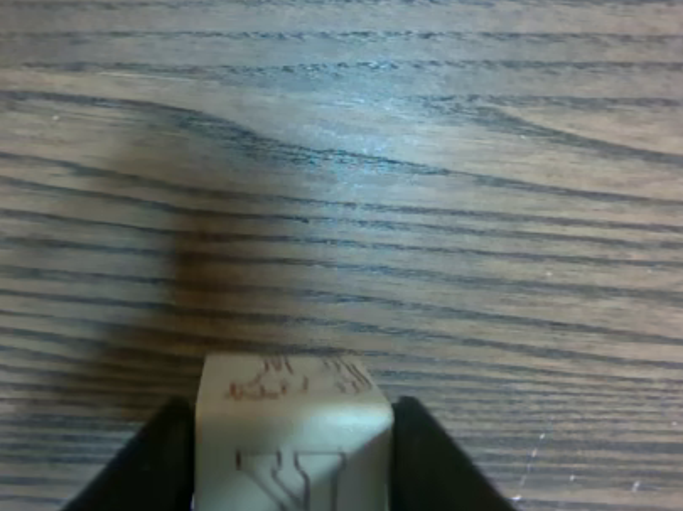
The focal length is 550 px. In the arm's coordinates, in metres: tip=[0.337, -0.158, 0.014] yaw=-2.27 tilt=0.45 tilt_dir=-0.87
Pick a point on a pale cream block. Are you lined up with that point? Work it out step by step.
Pale cream block: at (292, 410)
Where the gripper would land: (279, 429)
Gap right in the picture: about 0.001 m
Gap up in the picture: about 0.008 m
Picture right, in the arm's axes = (cos(yaw), sin(yaw)) = (cos(-2.27), sin(-2.27)) = (-0.644, -0.765)
Picture up, in the arm's axes = (-sin(yaw), cos(yaw)) = (0.765, -0.644)
Move = gap right * picture right + gap up * picture up = 0.001 * (-0.644, -0.765) + 0.008 * (0.765, -0.644) = (0.005, -0.006) m
Goal = tip + move = (0.337, -0.158) + (0.005, -0.006) = (0.342, -0.164) m
Length of the move = sqrt(0.005^2 + (-0.006)^2) = 0.008 m
Lined up (within 0.02 m)? 0.008 < 0.02, so yes
